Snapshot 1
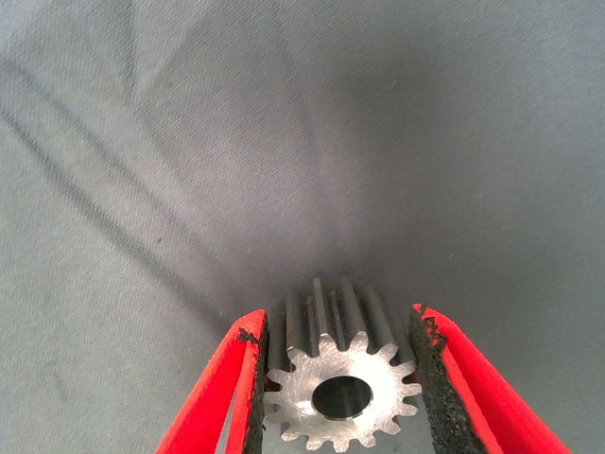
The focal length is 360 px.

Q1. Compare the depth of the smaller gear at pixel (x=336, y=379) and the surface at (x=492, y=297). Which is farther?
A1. The surface at (x=492, y=297)

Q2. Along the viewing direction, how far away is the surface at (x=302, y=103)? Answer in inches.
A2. About 3.8 in

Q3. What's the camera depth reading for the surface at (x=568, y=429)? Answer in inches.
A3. About 5.5 in

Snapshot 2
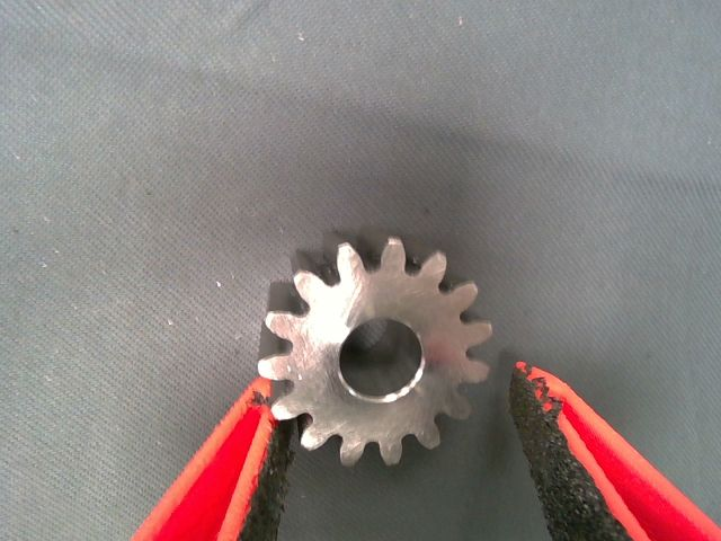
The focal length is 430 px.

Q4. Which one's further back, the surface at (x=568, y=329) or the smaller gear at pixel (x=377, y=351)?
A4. The surface at (x=568, y=329)

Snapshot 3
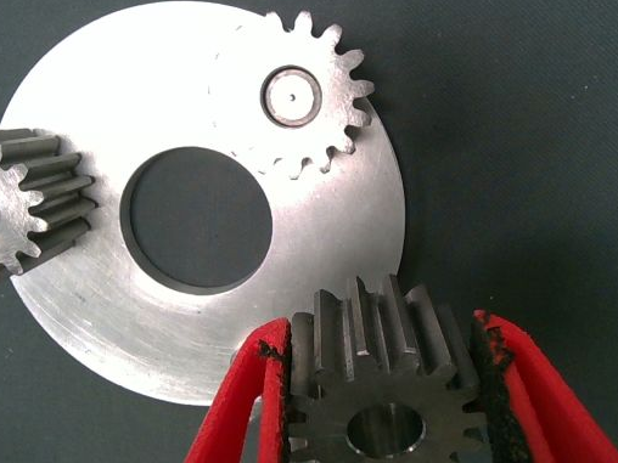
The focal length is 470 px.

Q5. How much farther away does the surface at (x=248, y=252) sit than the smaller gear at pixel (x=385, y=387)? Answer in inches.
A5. About 3.2 in

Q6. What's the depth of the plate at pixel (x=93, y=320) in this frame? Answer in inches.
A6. About 6.7 in

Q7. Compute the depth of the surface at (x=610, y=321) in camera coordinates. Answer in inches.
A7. About 6.4 in

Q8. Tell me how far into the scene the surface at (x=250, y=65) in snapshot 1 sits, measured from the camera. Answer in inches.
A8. About 3.7 in

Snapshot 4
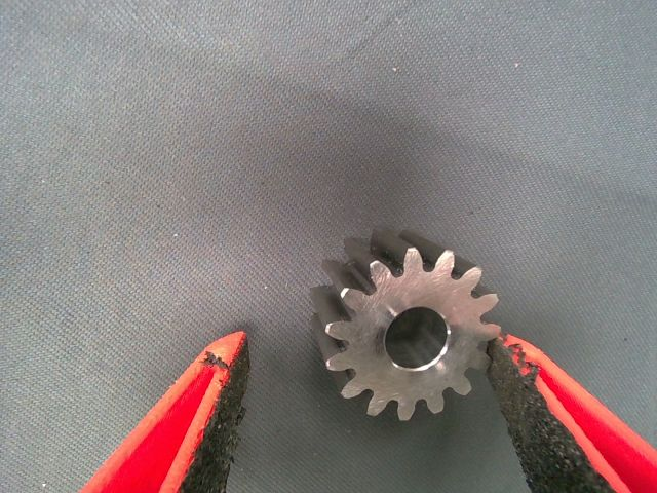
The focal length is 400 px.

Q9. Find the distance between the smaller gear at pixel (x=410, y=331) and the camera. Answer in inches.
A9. About 3.7 in

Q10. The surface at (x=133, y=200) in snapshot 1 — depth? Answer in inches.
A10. About 3.9 in

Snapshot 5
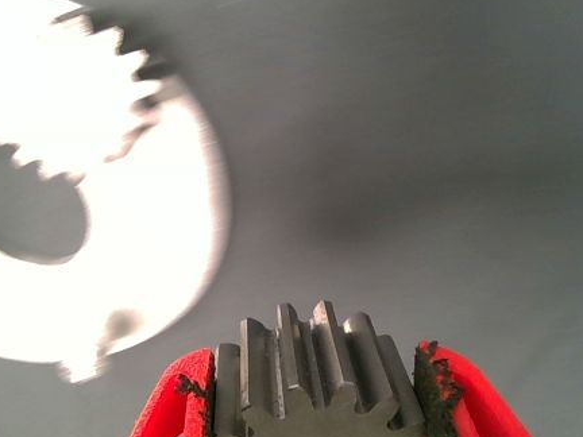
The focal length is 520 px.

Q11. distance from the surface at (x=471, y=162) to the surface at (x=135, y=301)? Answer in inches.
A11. About 5.0 in

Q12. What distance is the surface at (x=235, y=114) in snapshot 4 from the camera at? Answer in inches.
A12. About 3.8 in

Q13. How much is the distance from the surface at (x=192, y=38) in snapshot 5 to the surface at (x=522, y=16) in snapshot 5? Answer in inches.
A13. About 3.7 in

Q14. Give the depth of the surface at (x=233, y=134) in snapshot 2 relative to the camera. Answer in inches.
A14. About 3.6 in

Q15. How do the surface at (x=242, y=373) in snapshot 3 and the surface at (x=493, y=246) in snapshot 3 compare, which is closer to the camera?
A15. The surface at (x=242, y=373) in snapshot 3

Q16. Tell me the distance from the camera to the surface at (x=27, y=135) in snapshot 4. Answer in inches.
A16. About 3.5 in

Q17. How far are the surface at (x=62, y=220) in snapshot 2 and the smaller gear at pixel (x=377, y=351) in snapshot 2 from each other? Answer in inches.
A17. About 2.8 in

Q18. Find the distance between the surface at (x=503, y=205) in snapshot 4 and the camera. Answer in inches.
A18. About 4.6 in

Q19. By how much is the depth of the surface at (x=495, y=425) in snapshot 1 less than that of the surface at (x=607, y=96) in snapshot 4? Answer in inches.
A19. 2.2 in

